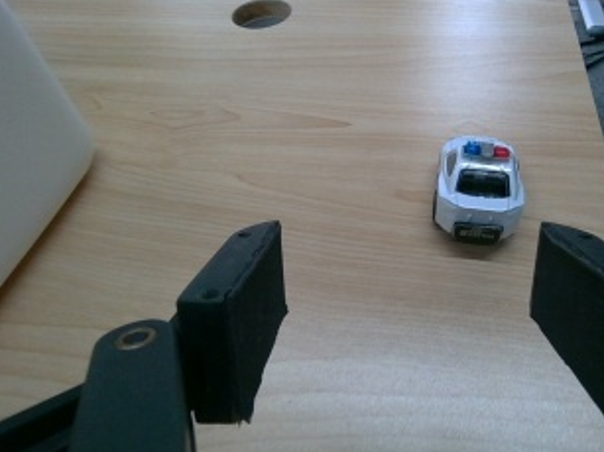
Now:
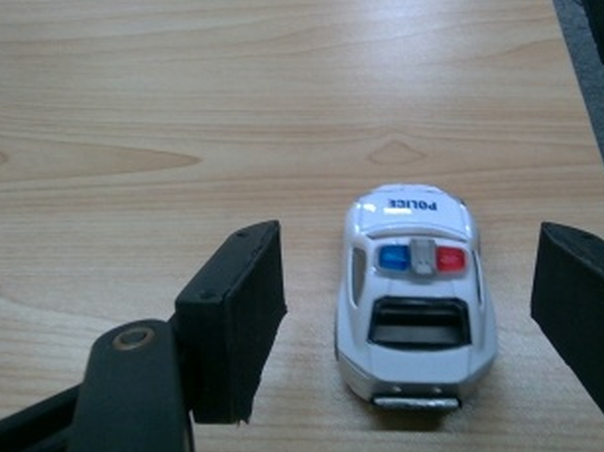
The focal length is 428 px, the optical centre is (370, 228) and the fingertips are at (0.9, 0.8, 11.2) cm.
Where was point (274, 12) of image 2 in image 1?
[394, 48]
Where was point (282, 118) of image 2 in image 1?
[399, 106]
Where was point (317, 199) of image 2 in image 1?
[421, 148]
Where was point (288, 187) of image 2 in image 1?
[404, 141]
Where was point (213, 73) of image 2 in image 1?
[356, 80]
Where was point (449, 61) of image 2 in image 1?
[505, 80]
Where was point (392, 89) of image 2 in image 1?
[467, 94]
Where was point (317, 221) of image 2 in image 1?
[421, 159]
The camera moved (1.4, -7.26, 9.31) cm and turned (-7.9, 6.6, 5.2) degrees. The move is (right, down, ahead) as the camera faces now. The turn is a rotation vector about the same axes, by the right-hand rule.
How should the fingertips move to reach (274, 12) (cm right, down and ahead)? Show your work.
Same point in image 1: (394, 48)
Lens distortion: small
With the camera's turn undone = (394, 48) rotated by (7.9, -6.6, -5.2) degrees = (324, -26)
Parallax in x = 324 − 274 = 50 px
Pixels from centre = 324 − 370 = -46 px
Depth = (focal length × move right − pixels from centre × move ahead) ÷ parallax = (428 × 1.4 − (-46) × 9.31) ÷ 50 = (599.2 − (-428.26)) ÷ 50 = 1027.46 ÷ 50 = 20.5 cm
Right of the camera = (x − centre x) × depth ÷ focal length = (274 − 370) × 20.5 ÷ 428 = -4.6 cm
Down from the camera = (y − centre y) × depth ÷ focal length = (12 − 228) × 20.5 ÷ 428 = -10.3 cm
Offset = (right, down, depth) − fingertips = (-4.6, -10.3, 20.5) − (0.9, 0.8, 11.2) = (-5.5, -11.1, 9.3) cm
If I closed now, would that point be between the fingertips? no
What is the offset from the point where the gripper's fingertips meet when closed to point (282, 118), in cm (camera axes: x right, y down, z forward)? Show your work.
Same point in image 1: (399, 106)
Lens distortion: small
With the camera's turn undone = (399, 106) rotated by (7.9, -6.6, -5.2) degrees = (335, 39)
Parallax in y = 39 − 118 = -79 px
Pixels from centre = 39 − 228 = -189 px
Depth = (focal length × move down − pixels from centre × move ahead) ÷ parallax = (428 × (-7.26) − (-189) × 9.31) ÷ (-79) = (-3107.28 − (-1759.59)) ÷ (-79) = -1347.69 ÷ (-79) = 17.1 cm
Right of the camera = (x − centre x) × depth ÷ focal length = (282 − 370) × 17.1 ÷ 428 = -3.5 cm
Down from the camera = (y − centre y) × depth ÷ focal length = (118 − 228) × 17.1 ÷ 428 = -4.4 cm
Offset = (right, down, depth) − fingertips = (-3.5, -4.4, 17.1) − (0.9, 0.8, 11.2) = (-4.4, -5.2, 5.9) cm
If I closed now, would that point be between the fingertips? no
